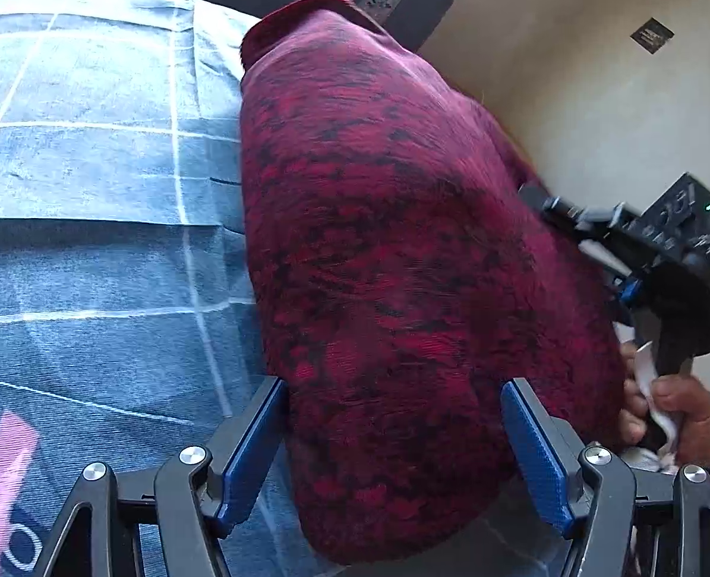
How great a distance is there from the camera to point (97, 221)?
135mm

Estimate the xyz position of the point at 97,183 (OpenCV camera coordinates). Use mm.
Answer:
(-129, -50, 142)

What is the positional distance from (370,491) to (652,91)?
6.253 ft

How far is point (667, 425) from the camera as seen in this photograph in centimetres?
14.2

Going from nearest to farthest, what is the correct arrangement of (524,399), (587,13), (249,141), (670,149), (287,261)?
(524,399) < (287,261) < (249,141) < (670,149) < (587,13)

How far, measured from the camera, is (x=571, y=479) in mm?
61

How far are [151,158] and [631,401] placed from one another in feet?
1.00

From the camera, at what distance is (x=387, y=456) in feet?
0.33

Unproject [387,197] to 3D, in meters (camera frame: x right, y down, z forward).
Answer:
(0.011, -0.030, 0.119)

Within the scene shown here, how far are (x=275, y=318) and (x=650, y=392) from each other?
0.664 feet

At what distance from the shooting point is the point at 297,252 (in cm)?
11.9

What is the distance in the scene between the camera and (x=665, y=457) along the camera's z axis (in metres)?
0.14

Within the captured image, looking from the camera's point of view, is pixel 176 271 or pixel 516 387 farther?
pixel 176 271

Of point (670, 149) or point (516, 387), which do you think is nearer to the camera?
point (516, 387)

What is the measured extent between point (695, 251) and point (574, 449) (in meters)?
0.15

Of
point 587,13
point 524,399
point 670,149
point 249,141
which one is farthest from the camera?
point 587,13

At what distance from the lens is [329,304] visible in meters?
0.11

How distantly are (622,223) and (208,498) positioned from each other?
211 millimetres

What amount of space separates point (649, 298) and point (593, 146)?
1.64 metres

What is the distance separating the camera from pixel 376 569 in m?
0.12

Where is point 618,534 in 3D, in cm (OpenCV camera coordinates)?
(4.6, 4.6, 4.2)

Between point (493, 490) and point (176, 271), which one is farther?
point (176, 271)

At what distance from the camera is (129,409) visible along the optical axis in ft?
0.36
